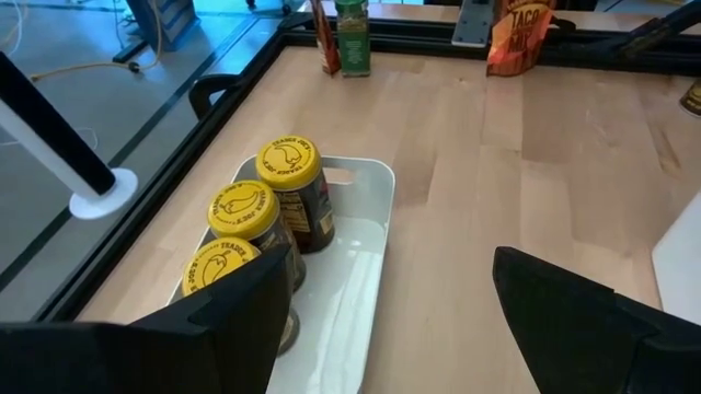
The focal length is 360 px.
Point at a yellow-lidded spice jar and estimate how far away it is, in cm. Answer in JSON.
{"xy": [288, 160], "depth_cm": 27.0}
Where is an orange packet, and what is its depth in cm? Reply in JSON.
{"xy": [521, 15], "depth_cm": 44.5}
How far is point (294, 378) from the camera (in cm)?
27.3
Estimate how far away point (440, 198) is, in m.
0.374
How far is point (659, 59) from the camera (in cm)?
46.6
